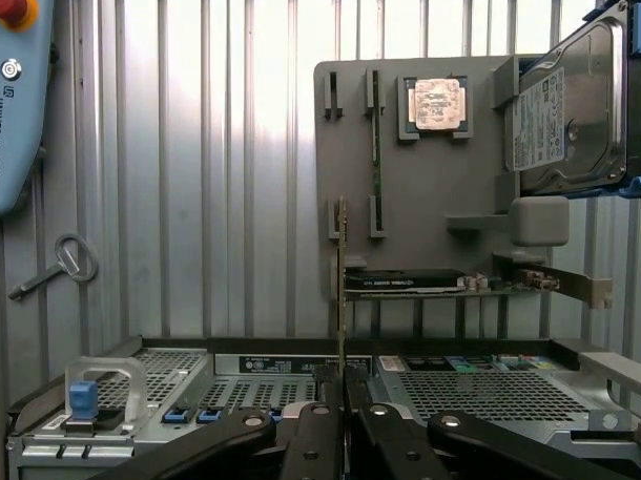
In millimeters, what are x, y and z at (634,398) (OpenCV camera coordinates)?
(228, 116, 299)

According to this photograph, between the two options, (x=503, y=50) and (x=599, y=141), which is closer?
(x=599, y=141)

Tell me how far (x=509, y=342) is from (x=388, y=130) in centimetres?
21.7

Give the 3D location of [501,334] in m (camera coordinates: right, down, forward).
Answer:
(0.167, 0.087, 0.381)

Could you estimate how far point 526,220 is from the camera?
0.782 ft

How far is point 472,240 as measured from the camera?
14.62 inches

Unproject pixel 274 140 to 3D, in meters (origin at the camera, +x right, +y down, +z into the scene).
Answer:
(-0.042, -0.090, 0.377)

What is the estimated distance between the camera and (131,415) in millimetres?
240

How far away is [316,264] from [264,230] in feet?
0.187

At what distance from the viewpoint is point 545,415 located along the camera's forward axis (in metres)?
0.252

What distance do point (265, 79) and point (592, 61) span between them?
251 millimetres

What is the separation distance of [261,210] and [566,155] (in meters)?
0.242

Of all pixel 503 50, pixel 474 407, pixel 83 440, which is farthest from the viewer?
pixel 503 50

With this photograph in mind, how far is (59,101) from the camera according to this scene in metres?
0.376

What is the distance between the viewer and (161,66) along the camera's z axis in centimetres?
37.6

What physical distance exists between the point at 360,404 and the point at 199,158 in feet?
1.033

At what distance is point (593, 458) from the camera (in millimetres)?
236

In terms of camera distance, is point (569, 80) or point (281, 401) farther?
point (281, 401)

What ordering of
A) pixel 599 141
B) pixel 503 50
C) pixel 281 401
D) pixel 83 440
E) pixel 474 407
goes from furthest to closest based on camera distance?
pixel 503 50 → pixel 281 401 → pixel 474 407 → pixel 599 141 → pixel 83 440

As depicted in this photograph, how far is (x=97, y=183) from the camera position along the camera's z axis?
0.378 meters

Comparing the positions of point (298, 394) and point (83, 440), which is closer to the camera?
point (83, 440)

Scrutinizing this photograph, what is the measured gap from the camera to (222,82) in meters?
0.376

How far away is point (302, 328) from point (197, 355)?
3.79 inches
